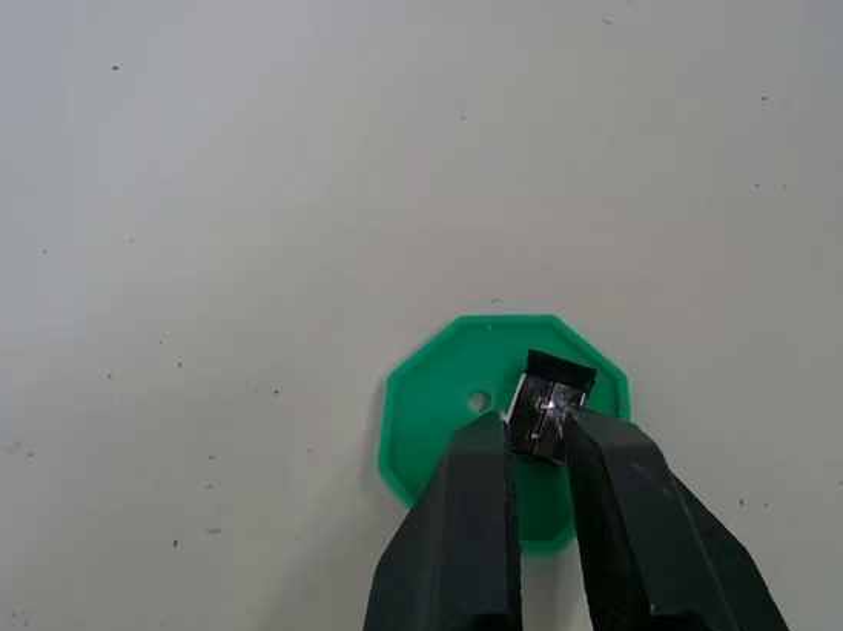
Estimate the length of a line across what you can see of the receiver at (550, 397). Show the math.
Physical size ≈ 1.9 cm
Edge pixels: (530, 457), (564, 360)
Apparent size = √((564 - 530)² + (457 - 360)²) = 103 px
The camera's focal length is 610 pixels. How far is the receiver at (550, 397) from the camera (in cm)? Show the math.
Distance from the camera = focal length · physical size / apparent size = 610 · 1.9 / 103 = 11.3 cm
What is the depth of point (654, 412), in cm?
11.8
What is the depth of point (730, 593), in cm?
6.3
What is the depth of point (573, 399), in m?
0.110
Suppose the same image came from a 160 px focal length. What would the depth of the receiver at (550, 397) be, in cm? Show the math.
Distance from the camera = focal length · physical size / apparent size = 160 · 1.9 / 103 = 3.0 cm
